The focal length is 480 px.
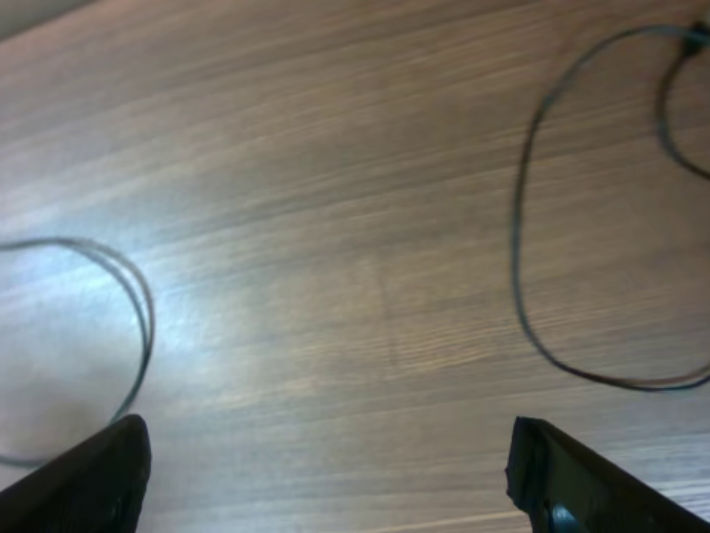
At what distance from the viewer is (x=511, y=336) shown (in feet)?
1.222

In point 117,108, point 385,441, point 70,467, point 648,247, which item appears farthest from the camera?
point 117,108

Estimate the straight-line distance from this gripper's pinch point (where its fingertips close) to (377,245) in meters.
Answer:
0.298

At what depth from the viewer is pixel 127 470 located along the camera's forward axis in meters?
0.083

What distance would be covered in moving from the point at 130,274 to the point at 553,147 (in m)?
0.369

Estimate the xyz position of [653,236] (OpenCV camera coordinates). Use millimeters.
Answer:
(217, -22, 355)

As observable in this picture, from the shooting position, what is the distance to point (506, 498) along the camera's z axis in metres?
0.375

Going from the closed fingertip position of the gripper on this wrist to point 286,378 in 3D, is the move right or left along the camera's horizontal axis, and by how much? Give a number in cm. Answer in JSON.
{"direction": "left", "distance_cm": 5.4}

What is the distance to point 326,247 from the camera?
1.294ft

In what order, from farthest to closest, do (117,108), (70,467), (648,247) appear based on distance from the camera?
(117,108), (648,247), (70,467)

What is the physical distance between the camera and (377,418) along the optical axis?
39.0cm

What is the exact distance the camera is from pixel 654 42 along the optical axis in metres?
0.352

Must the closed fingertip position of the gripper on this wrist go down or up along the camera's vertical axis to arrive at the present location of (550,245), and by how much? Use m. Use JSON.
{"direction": "up", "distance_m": 0.051}

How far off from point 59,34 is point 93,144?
0.358 ft

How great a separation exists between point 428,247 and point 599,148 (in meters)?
0.145

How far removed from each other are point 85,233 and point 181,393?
0.563 ft

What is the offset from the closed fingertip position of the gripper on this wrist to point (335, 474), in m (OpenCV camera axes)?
(-0.013, 0.138, 0.302)

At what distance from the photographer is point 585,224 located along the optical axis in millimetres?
362

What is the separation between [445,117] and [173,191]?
0.783 ft

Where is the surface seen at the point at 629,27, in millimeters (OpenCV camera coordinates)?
(200, -175, 354)

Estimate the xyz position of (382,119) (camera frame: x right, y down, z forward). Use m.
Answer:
(0.021, -0.118, 0.385)

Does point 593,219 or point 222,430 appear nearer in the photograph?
point 593,219

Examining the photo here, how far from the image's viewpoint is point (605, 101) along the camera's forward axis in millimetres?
358

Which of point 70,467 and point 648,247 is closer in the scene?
point 70,467

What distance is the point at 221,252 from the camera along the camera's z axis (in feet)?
1.342

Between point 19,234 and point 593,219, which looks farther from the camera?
point 19,234

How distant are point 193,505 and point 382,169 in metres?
0.335
